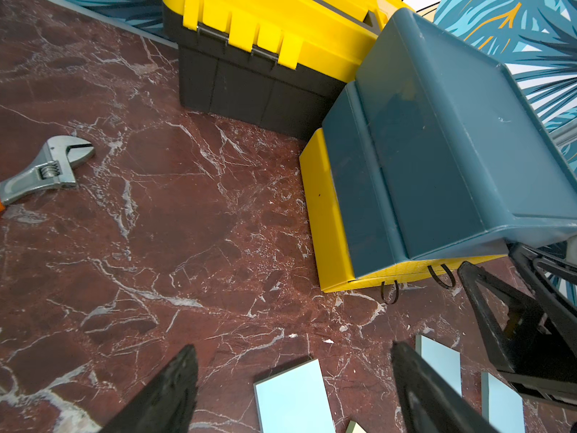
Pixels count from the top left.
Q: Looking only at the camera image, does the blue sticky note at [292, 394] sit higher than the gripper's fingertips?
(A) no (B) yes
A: (A) no
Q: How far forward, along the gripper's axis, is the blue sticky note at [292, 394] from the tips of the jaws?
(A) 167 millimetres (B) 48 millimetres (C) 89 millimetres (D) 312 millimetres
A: (C) 89 millimetres
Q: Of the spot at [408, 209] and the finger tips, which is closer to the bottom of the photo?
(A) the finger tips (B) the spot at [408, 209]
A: (A) the finger tips
